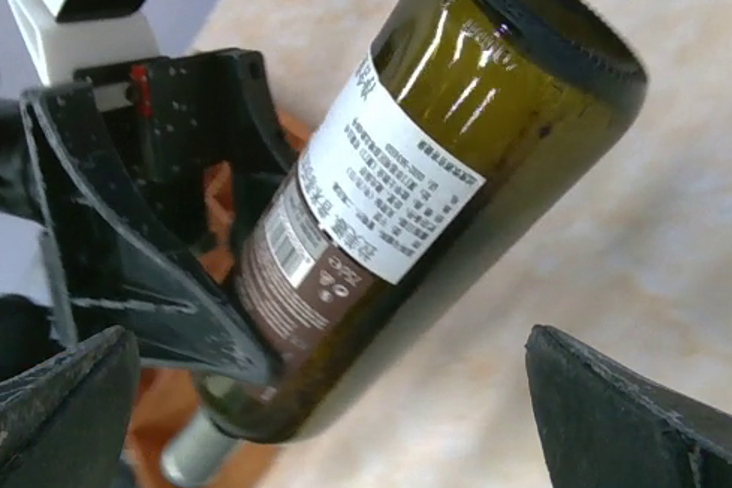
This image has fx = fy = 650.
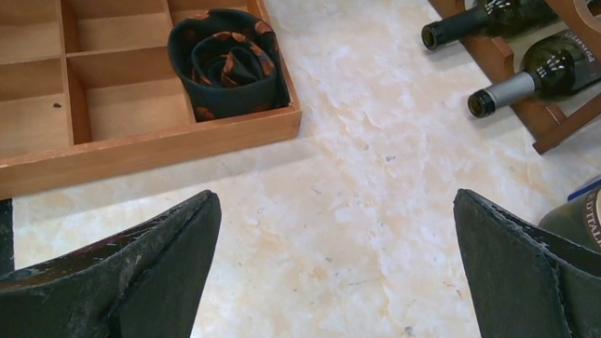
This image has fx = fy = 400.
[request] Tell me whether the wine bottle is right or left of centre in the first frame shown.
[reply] right
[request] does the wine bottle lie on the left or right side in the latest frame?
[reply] right
